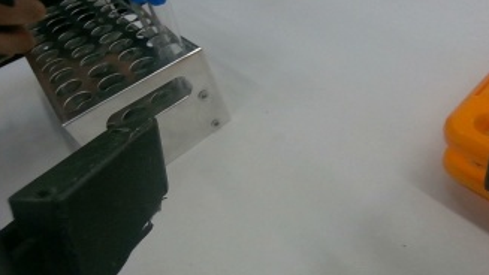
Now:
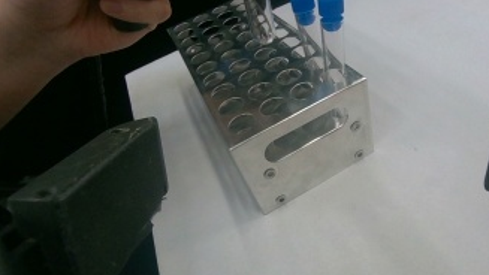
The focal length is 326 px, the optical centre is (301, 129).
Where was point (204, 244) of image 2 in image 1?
hidden
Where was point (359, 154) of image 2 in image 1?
[216, 123]
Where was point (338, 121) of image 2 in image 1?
[185, 92]
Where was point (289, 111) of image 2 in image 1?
[127, 84]
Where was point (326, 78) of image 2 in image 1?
[166, 52]
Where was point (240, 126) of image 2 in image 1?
[75, 104]
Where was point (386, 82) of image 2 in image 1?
[246, 60]
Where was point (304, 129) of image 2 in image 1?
[150, 102]
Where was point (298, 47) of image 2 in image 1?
[142, 28]
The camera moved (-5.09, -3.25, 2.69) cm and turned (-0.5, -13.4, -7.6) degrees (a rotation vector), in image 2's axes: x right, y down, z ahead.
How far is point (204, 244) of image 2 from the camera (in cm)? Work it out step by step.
Match in image 1: hidden, so can't triangulate
Depth ≈ 23.8 cm
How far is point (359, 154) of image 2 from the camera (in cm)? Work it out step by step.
Match in image 1: (216, 123)
Lens distortion: small
Without the rotation = (216, 123) rotated by (0.5, 13.4, 7.6) degrees = (296, 115)
Parallax in x = 296 − 359 = -63 px
Pixels from centre = 296 − 301 = -5 px
Depth = (focal length × move right − pixels from centre × move ahead) ÷ parallax = (326 × (-5.09) − (-5) × 2.69) ÷ (-63) = (-1659.34 − (-13.45)) ÷ (-63) = -1645.89 ÷ (-63) = 26.1 cm
